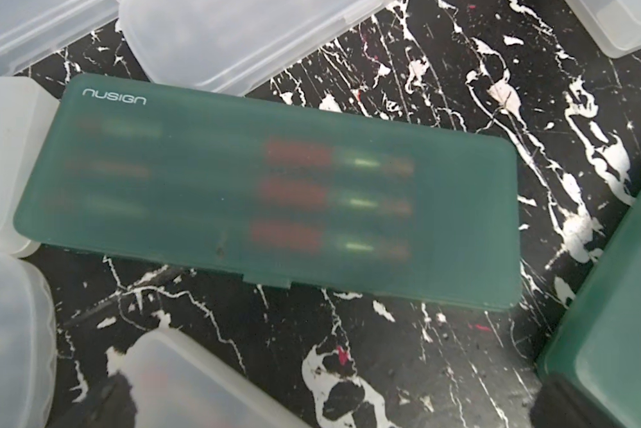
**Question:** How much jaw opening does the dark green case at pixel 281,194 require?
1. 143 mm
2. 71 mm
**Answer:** 2

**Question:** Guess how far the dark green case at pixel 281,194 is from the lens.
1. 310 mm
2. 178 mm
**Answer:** 2

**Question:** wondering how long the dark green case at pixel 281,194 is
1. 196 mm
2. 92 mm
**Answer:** 1

